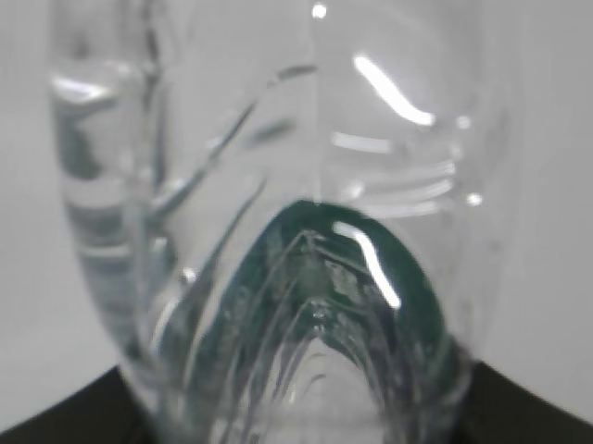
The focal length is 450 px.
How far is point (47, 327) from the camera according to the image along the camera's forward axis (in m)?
0.311

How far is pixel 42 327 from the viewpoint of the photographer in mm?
306

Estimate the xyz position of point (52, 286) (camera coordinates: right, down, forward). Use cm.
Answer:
(-16.6, 5.5, 31.0)

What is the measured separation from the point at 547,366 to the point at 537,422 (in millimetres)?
260

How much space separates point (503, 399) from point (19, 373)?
0.313 metres

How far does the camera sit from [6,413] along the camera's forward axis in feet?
0.928

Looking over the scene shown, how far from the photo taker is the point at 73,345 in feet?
1.113

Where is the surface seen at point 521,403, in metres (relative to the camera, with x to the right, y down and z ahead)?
(0.033, 0.030, 0.068)

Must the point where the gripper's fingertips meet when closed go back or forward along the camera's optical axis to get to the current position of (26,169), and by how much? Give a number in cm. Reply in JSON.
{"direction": "forward", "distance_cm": 15.6}

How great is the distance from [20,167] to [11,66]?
0.059m

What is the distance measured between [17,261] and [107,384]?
0.248 m

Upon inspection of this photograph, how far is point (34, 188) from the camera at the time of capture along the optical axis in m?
0.283

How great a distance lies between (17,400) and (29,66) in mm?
209

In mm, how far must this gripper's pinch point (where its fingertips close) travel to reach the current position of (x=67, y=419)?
65

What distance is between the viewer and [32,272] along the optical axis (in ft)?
0.957

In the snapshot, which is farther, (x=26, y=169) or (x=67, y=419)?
(x=26, y=169)

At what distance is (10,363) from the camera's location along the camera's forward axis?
0.928 feet

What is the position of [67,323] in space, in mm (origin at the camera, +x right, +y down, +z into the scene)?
(-166, 85, 330)

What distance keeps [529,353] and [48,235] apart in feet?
1.030

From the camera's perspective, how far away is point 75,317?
33.8cm

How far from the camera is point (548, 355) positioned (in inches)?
11.08
